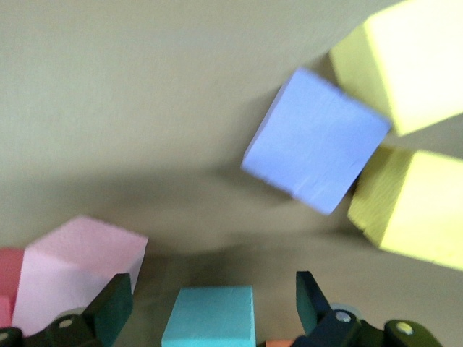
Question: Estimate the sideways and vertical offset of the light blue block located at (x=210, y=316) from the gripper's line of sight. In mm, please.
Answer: 4mm left and 41mm down

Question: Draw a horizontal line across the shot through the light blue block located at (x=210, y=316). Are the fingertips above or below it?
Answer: above

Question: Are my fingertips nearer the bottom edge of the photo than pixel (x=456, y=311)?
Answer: no

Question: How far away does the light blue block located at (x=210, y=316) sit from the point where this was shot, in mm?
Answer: approx. 191mm

